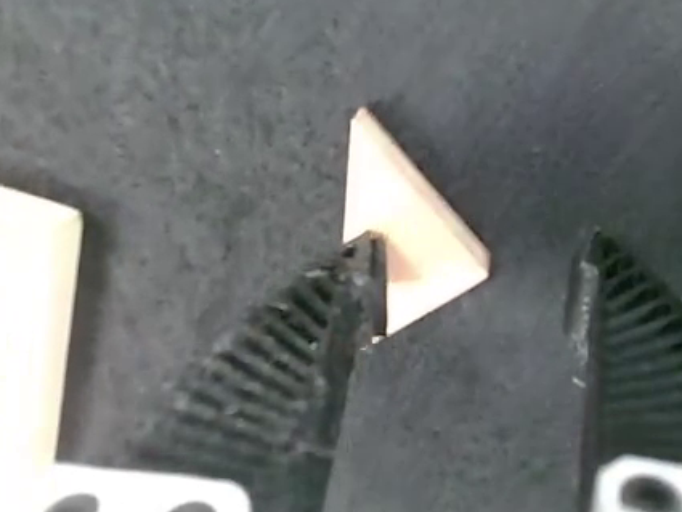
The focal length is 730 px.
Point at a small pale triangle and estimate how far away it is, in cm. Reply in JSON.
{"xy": [406, 223], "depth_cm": 12.0}
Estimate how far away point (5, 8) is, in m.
0.112
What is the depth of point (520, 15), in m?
0.110
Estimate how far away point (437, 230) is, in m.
0.120
